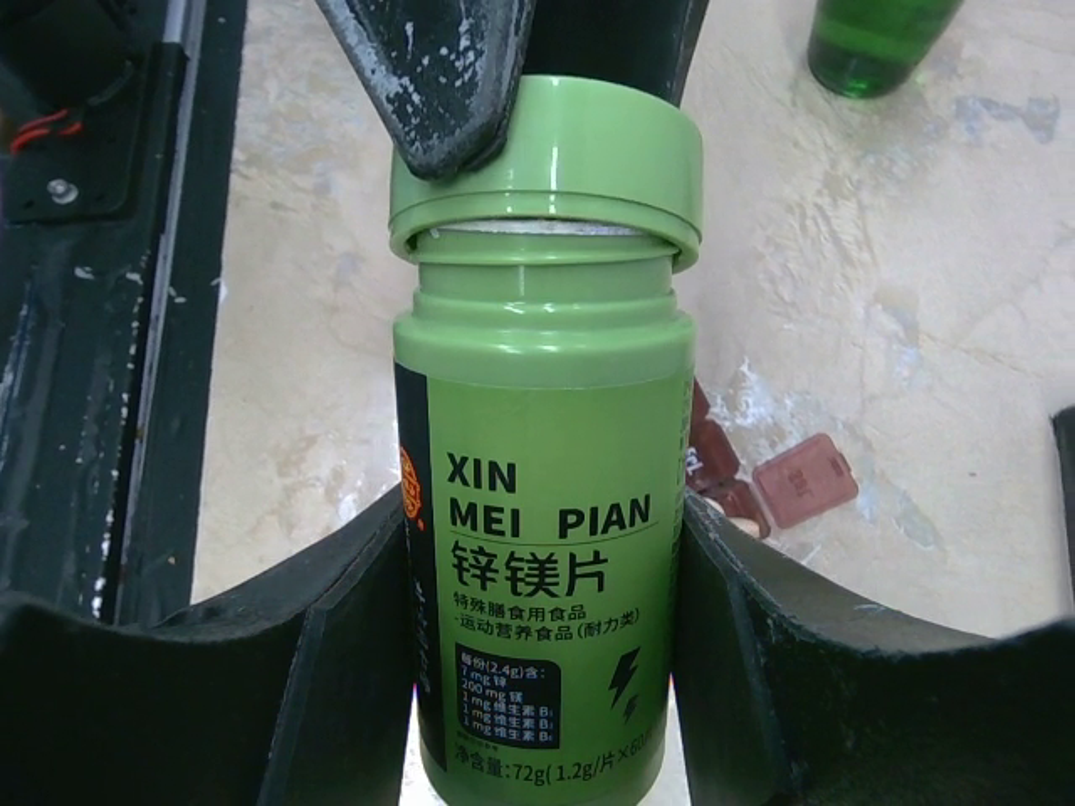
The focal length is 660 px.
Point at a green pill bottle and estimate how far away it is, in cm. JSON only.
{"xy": [546, 343], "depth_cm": 8.6}
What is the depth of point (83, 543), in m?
0.31
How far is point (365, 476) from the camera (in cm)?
31.4
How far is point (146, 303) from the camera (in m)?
0.35
